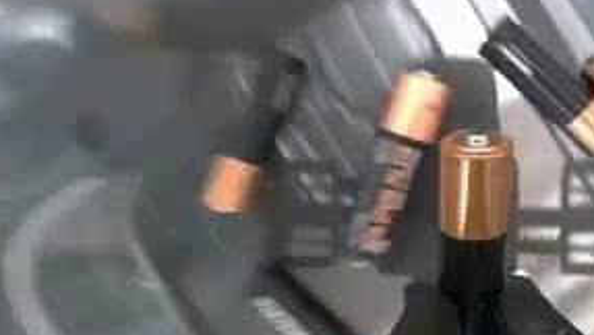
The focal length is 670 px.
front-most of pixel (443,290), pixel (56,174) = pixel (443,290)
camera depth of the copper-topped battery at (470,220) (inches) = 4
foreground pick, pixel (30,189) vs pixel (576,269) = pixel (576,269)
